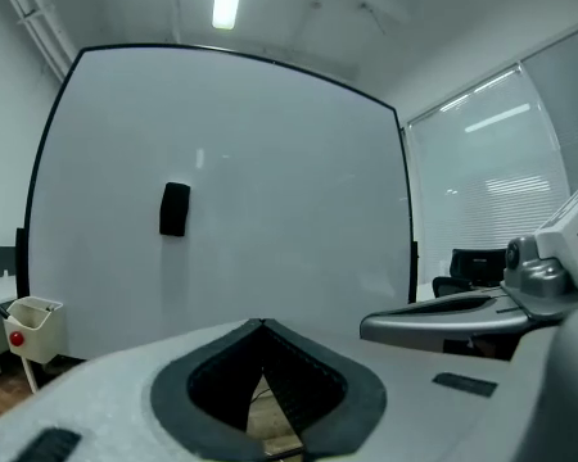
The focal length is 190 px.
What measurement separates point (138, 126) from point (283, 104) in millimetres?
395

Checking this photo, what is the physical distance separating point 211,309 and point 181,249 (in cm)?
15.1

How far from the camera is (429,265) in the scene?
1.860 m

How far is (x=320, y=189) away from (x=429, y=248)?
6.418ft

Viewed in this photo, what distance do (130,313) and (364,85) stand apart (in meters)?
3.421

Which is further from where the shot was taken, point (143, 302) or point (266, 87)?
point (266, 87)

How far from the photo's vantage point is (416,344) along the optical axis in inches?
3.73

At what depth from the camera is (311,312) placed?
49.9 centimetres

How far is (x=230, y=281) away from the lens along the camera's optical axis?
0.416 meters

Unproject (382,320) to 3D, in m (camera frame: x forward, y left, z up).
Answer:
(0.119, -0.063, -0.059)

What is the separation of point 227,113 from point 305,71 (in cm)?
34.9

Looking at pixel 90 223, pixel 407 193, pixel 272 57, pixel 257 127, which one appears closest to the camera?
pixel 90 223

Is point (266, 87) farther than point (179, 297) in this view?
Yes

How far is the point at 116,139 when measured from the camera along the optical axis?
1.039ft

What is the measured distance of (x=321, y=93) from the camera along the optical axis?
569 millimetres

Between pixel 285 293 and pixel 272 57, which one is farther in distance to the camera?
pixel 272 57

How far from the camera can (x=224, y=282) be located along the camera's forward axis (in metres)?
0.410

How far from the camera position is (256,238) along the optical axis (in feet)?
1.467

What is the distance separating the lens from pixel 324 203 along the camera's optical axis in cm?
53.4

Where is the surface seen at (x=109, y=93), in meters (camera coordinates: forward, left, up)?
(0.302, 0.444, 0.359)

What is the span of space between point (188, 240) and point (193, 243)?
0.013 metres

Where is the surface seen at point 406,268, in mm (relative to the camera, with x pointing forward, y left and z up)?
(679, -439, -140)

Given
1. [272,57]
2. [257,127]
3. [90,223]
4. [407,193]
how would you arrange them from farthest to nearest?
[272,57]
[407,193]
[257,127]
[90,223]
